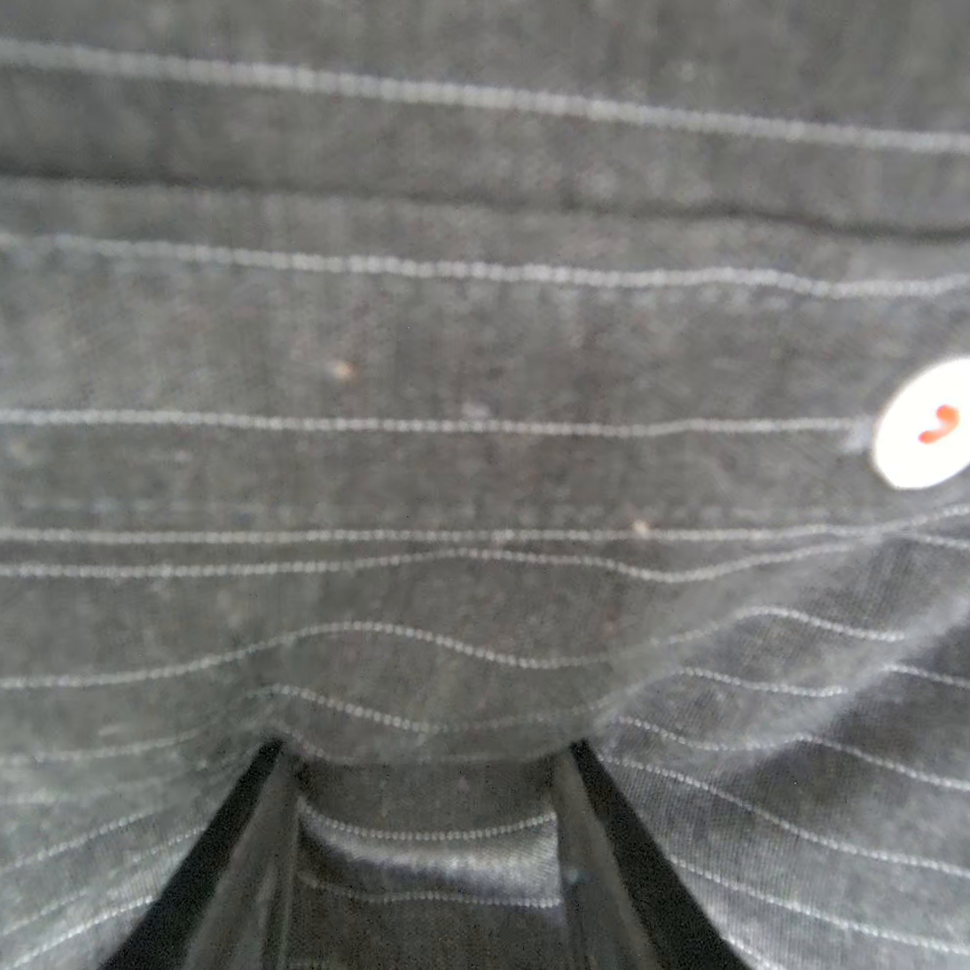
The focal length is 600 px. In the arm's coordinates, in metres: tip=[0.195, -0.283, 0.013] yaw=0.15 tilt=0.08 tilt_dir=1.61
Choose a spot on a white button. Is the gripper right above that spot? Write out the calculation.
White button: pixel (946, 413)
Spot straight below the gripper: (420, 782)
Gap right in the image: about 0.060 m
Gap up in the image: about 0.059 m
Image right, in the arm's axes = (cos(yaw), sin(yaw)) = (cos(0.15), sin(0.15)) = (0.989, 0.149)
Image up, in the arm's axes = (-sin(yaw), cos(yaw)) = (-0.149, 0.989)
Move = gap right * image right + gap up * image up = 0.060 * (0.989, 0.149) + 0.059 * (-0.149, 0.989) = (0.051, 0.067) m
New position = tip + move = (0.195, -0.283) + (0.051, 0.067) = (0.246, -0.216) m
Distance to move = sqrt(0.051^2 + 0.067^2) = 0.084 m
Lined up (within 0.02 m)? 0.084 >= 0.02, so no
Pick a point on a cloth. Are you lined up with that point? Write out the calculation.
Cloth: pixel (296, 310)
Spot straight below the gripper: (420, 782)
Gap right in the image: about -0.013 m
Gap up in the image: about 0.071 m
Image right, in the arm's axes = (cos(yaw), sin(yaw)) = (cos(0.15), sin(0.15)) = (0.989, 0.149)
Image up, in the arm's axes = (-sin(yaw), cos(yaw)) = (-0.149, 0.989)
Move = gap right * image right + gap up * image up = -0.013 * (0.989, 0.149) + 0.071 * (-0.149, 0.989) = (-0.023, 0.068) m
New position = tip + move = (0.195, -0.283) + (-0.023, 0.068) = (0.172, -0.215) m
Distance to move = sqrt((-0.023)^2 + 0.068^2) = 0.072 m
Lined up (within 0.02 m)? 0.072 >= 0.02, so no
